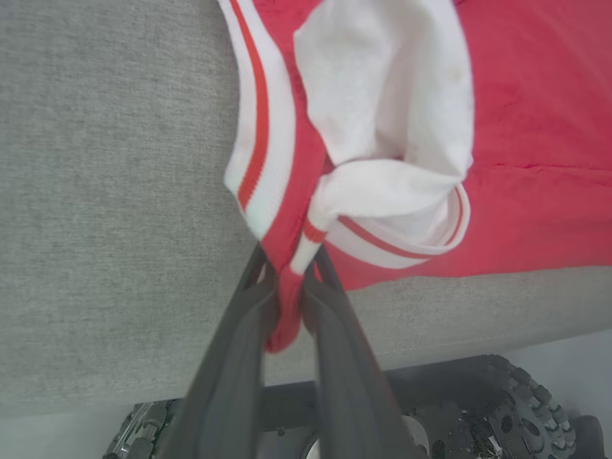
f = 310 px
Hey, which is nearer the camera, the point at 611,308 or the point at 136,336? the point at 136,336
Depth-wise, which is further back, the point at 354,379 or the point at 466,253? the point at 466,253
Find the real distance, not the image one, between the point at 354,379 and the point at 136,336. around 11.6 cm
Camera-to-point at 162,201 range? around 13.5 cm
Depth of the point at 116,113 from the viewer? around 12.7 cm
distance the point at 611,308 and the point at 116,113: around 38.6 cm
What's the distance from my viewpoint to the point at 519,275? around 21.4 cm
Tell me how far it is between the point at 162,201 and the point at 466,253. around 16.7 cm
